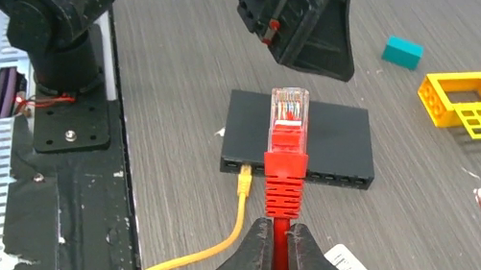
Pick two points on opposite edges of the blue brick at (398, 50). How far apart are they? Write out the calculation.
True size ≈ 4.8 cm
Edge pixels: (386, 46), (419, 59)
Apparent size = √((419 − 386)² + (59 − 46)²) = 35 px
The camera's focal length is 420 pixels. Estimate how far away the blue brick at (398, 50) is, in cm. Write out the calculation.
Depth = focal length × true size / apparent size = 420 × 4.8 / 35 = 57.6 cm
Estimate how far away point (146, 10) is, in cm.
56.0
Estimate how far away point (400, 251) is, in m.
0.408
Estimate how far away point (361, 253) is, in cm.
40.0
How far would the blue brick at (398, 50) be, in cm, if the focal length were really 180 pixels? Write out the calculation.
Depth = focal length × true size / apparent size = 180 × 4.8 / 35 = 24.7 cm
